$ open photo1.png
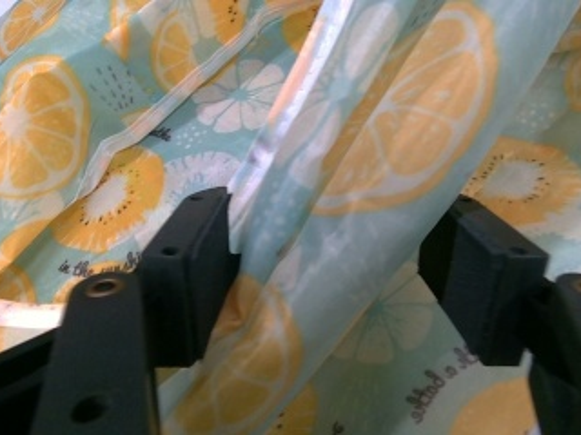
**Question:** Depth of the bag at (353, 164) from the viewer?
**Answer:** Approximately 8.2 cm.

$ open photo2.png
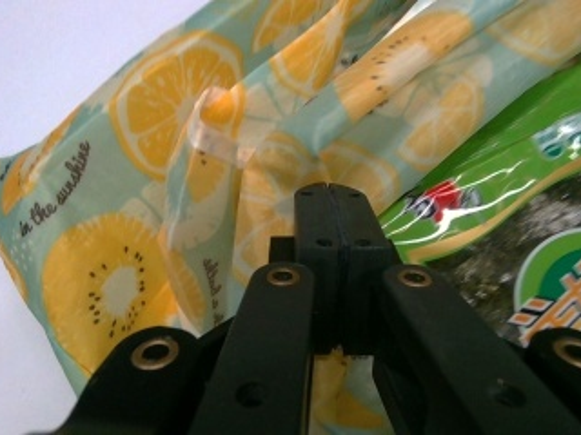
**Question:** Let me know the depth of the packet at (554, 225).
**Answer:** Roughly 11.4 cm.

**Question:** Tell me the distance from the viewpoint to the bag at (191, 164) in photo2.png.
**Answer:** 11.5 cm from the camera.

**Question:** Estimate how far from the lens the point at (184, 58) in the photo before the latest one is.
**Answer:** Roughly 16.4 cm from the viewpoint.

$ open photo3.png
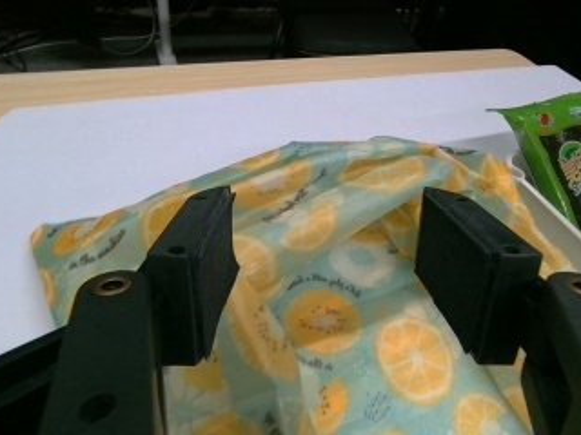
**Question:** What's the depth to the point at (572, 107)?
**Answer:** Depth: 34.8 cm.

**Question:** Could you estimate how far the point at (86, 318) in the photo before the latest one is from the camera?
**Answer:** Depth: 11.9 cm.

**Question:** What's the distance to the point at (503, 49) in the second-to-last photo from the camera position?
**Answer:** It's about 11.4 cm away.

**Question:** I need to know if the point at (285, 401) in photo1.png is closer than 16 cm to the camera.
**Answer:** Yes

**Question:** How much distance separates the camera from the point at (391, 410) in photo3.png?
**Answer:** Roughly 21.5 cm.

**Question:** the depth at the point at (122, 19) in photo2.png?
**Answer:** Approximately 19.8 cm.

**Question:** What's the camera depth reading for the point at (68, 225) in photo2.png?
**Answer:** Approximately 12.2 cm.

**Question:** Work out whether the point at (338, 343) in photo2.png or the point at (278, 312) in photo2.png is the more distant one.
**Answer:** It would be the point at (338, 343) in photo2.png.

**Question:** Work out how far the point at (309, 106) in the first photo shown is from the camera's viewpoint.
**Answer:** I'd estimate 8.8 cm.

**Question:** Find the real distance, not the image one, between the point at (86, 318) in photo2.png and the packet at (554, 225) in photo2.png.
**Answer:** About 14.3 cm apart.

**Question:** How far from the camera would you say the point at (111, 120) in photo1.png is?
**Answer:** Maybe 15.8 cm.

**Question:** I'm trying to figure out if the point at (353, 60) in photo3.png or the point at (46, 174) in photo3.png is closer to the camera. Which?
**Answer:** The point at (46, 174) in photo3.png is nearer.

